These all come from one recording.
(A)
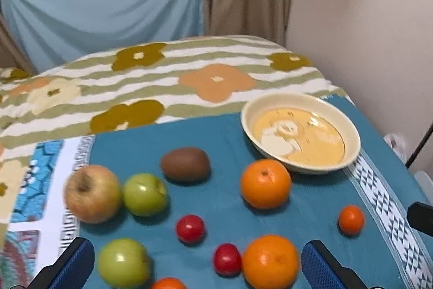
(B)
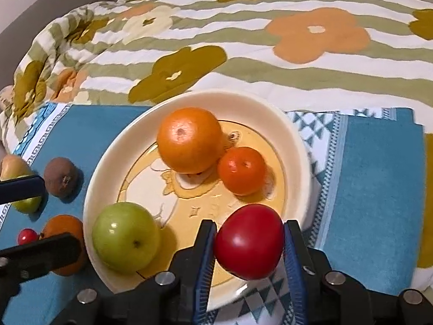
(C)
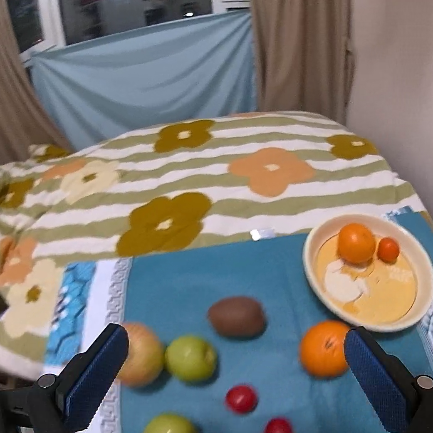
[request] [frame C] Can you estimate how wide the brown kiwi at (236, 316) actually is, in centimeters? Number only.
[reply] 6.8
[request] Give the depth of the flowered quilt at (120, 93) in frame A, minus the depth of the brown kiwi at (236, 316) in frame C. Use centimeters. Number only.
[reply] 60.0
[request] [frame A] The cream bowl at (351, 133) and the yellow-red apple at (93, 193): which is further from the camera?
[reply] cream bowl
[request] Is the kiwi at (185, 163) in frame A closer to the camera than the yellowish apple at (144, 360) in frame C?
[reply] No
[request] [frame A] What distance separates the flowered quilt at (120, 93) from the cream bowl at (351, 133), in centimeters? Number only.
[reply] 80.0
